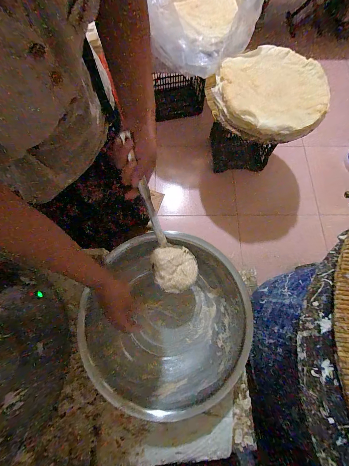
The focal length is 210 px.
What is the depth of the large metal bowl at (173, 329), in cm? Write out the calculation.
Opposite edges: (166, 231), (166, 422)
True size ≈ 47.1 cm
Apparent size = 422 − 231 = 191 px
Depth = focal length × true size ÷ apparent size = 210 × 47.1 ÷ 191 = 51.8 cm
